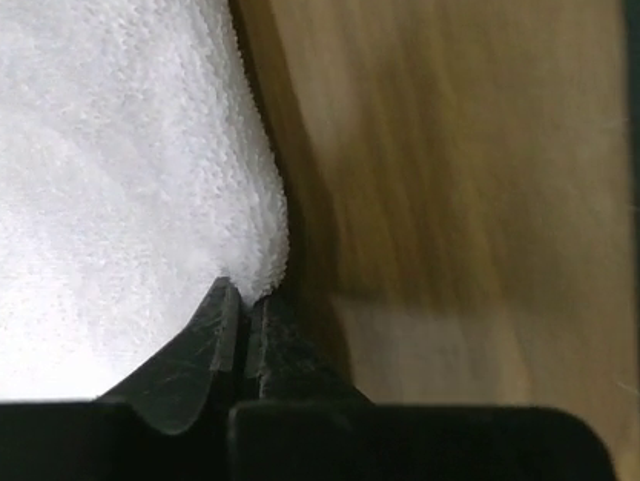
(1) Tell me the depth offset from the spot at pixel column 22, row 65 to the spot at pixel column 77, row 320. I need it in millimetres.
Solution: 33 mm
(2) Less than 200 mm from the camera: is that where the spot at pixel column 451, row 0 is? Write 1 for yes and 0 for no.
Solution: 1
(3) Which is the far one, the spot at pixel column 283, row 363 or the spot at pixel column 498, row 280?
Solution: the spot at pixel column 498, row 280
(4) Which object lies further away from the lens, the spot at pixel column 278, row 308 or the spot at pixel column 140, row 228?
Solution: the spot at pixel column 140, row 228
